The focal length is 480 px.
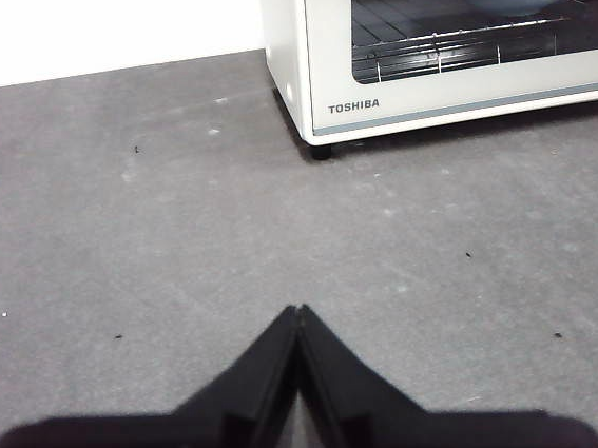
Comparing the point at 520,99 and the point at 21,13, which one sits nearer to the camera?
the point at 520,99

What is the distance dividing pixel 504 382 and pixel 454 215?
0.137 metres

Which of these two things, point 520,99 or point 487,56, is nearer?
point 487,56

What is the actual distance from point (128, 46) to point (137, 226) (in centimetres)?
38.1

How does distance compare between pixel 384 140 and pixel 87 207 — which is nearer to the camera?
pixel 87 207

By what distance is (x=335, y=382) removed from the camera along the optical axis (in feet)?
0.289

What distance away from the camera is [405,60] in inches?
14.44

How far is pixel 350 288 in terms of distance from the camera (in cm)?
28.9

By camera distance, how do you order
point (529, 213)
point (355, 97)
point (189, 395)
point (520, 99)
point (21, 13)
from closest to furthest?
point (189, 395)
point (529, 213)
point (355, 97)
point (520, 99)
point (21, 13)

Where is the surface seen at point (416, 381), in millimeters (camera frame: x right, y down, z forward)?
(57, 77, 234)

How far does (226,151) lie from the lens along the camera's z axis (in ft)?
1.458

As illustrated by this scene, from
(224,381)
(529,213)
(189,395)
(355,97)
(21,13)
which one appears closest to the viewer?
(224,381)

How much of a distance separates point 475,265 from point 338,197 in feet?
0.381

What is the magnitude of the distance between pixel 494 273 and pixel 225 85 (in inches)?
15.95

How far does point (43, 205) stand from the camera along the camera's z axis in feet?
1.279

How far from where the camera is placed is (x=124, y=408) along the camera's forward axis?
9.20 inches

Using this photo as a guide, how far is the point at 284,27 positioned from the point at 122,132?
0.209 metres

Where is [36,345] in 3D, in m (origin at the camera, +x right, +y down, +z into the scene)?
(-0.148, 0.068, 0.270)

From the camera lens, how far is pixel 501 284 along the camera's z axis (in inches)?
11.15

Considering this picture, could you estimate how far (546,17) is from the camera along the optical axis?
0.367 meters

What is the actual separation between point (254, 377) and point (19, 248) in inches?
12.57

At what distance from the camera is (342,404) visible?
80 millimetres

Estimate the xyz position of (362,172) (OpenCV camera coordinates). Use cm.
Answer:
(5.3, -4.3, 39.7)
